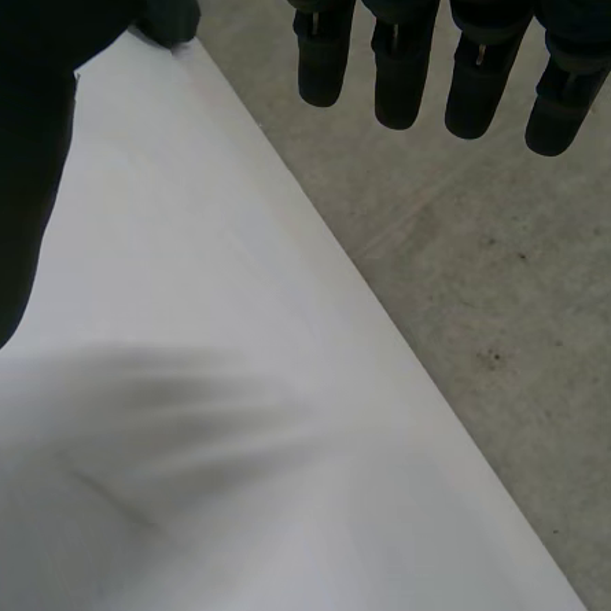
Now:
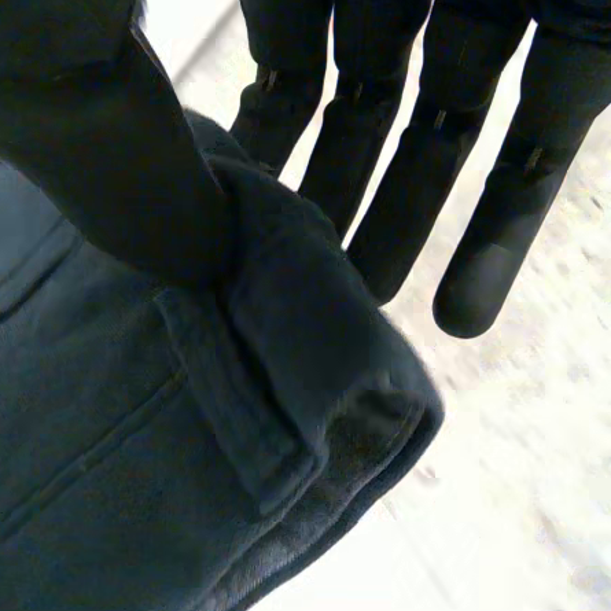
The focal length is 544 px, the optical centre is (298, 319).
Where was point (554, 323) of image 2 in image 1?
out of view
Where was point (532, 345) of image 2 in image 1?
out of view
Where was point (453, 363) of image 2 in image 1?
[526, 235]
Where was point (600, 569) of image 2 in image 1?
out of view
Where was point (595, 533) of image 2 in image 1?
out of view
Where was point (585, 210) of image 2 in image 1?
out of view
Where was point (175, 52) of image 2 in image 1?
out of view
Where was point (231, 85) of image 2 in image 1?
out of view
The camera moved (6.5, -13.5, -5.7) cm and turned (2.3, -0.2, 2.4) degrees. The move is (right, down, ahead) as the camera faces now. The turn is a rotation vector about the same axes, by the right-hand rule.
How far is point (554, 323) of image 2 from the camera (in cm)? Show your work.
Match in image 1: out of view, so can't triangulate
Depth by eye ≈ 61.8 cm
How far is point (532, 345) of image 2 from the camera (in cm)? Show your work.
Match in image 1: out of view, so can't triangulate
Depth by eye ≈ 62.8 cm
